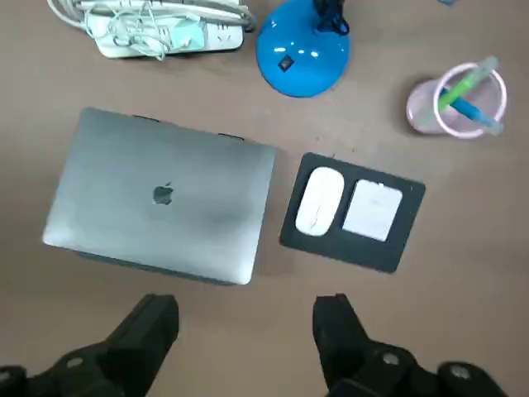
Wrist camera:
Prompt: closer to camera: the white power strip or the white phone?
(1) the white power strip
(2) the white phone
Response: (1)

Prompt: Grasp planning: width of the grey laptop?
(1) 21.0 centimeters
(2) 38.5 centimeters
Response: (1)

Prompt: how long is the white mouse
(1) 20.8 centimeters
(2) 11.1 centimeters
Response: (2)

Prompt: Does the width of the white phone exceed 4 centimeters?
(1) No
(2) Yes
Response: (2)

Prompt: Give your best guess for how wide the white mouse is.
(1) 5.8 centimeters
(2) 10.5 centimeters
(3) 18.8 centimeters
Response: (1)

